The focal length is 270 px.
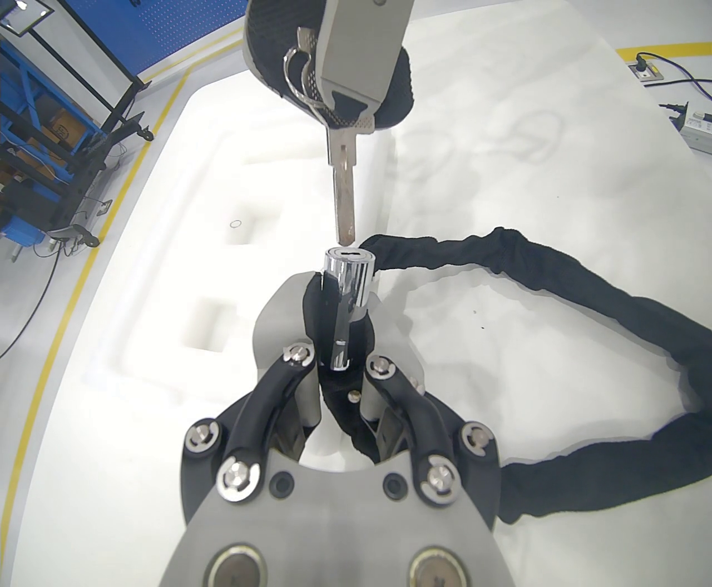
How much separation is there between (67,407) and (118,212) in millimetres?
1962

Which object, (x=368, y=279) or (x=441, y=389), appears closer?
(x=368, y=279)

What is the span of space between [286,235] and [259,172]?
0.093 meters

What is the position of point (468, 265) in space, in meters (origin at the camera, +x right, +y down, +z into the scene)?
(0.095, -0.025, 0.197)

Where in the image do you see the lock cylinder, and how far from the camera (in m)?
[348,272], 0.098 m

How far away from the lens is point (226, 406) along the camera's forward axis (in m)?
0.166

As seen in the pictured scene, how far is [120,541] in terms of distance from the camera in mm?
183

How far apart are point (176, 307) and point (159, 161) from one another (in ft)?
0.999

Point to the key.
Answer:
(344, 189)

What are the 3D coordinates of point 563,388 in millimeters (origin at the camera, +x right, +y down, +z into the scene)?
(132, 53, 150)

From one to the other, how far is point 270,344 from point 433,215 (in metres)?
0.189

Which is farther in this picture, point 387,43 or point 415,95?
point 415,95

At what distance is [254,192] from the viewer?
0.817 feet

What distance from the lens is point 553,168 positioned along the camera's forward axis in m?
0.211

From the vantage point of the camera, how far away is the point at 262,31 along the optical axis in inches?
3.20

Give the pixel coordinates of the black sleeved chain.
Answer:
[583, 290]

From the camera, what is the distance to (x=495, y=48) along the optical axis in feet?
0.958

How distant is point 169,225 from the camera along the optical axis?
26.2 cm

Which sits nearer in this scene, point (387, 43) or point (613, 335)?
point (387, 43)

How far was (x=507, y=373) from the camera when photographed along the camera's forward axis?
0.162 meters
